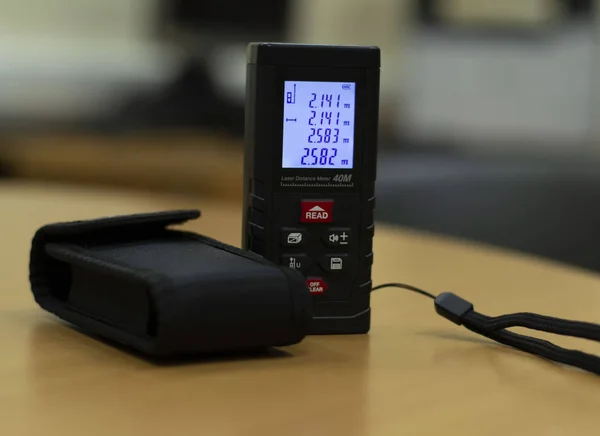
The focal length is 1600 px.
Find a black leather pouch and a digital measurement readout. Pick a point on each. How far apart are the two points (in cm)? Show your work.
Black leather pouch: at (164, 286), depth ≈ 57.2 cm
Digital measurement readout: at (318, 124), depth ≈ 63.3 cm
Gap in the image plane ≈ 8.3 cm
Depth gap = 63.3 - 57.2 = 6.1 cm
Straight-line distance = sqrt(gap in the image plane^2 + depth gap^2) = sqrt(8.3^2 + 6.1^2) = 10.3 cm
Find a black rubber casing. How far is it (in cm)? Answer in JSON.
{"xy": [287, 195], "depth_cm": 63.3}
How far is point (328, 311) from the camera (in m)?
0.642
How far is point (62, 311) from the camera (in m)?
0.639
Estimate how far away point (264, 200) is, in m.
0.633
